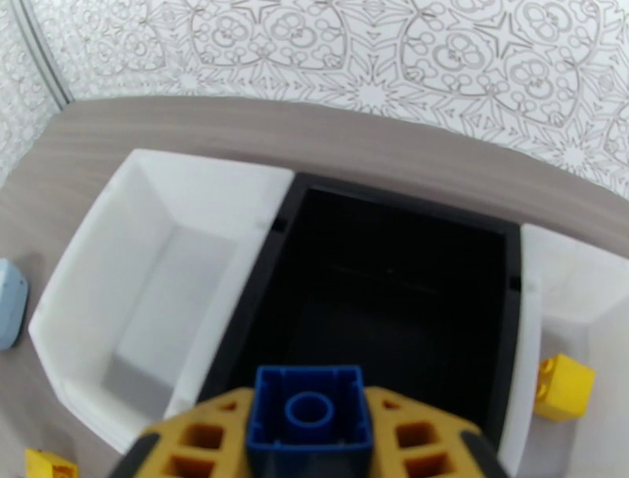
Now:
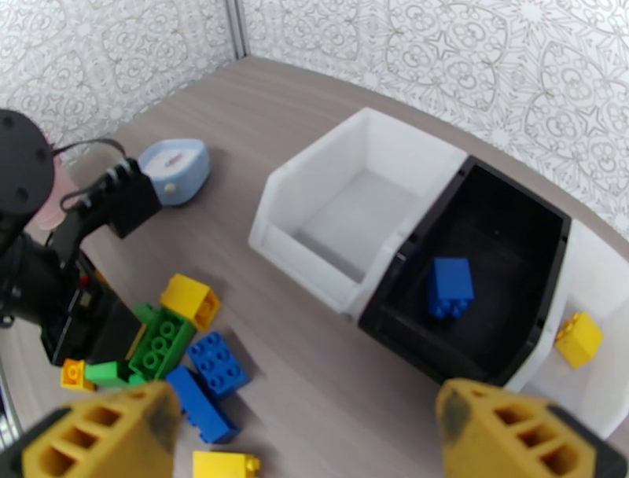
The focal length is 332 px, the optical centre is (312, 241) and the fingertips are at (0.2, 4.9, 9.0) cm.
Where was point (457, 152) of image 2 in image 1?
[275, 176]
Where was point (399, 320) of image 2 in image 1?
out of view
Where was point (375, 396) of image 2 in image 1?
out of view
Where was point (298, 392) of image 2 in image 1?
out of view
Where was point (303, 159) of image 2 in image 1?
[61, 277]
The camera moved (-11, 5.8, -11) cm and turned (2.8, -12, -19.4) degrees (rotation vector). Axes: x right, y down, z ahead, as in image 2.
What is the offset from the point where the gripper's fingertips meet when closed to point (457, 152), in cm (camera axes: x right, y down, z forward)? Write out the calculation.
Match in image 1: (275, 176)
Lens distortion: too large to triangulate
Depth ≈ 27.8 cm
Right of the camera ≈ 13.5 cm
Down from the camera ≈ -8.3 cm
From the fingertips = (right, down, depth) − fingertips = (13.5, -8.3, 27.8) − (0.2, 4.9, 9.0) = (13.3, -13.2, 18.8) cm
Is that point where the fingertips would close? no
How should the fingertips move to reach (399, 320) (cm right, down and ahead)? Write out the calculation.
Match in image 1: out of view, so can't triangulate
Depth ≈ 22.2 cm
Right of the camera ≈ 6.1 cm
Down from the camera ≈ 5.6 cm
From the fingertips = (right, down, depth) − fingertips = (6.1, 5.6, 22.2) − (0.2, 4.9, 9.0) = (5.9, 0.7, 13.2) cm
Is that point where the fingertips would close? no
